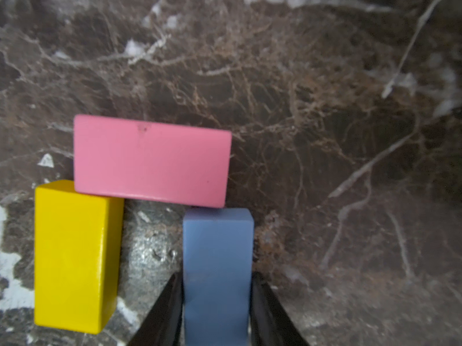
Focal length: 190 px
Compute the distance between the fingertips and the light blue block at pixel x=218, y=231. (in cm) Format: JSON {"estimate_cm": 3.3}
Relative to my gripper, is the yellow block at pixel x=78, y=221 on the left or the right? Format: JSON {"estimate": "left"}
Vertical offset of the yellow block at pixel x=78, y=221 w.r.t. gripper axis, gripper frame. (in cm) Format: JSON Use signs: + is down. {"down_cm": -3.6}
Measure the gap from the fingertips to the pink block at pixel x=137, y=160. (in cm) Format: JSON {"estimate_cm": 6.6}
